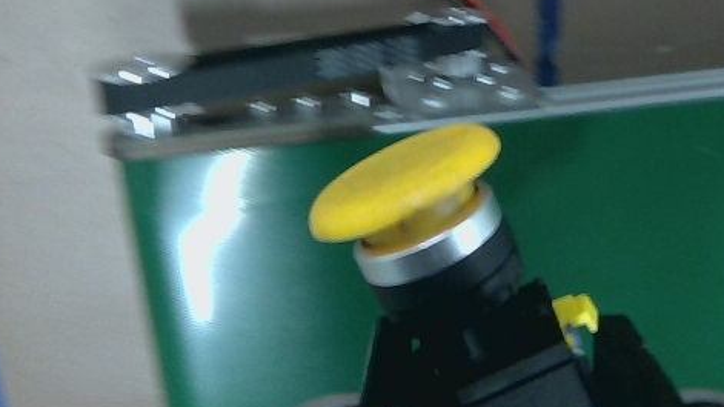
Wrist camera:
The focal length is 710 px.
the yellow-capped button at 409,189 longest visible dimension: 4.2 cm
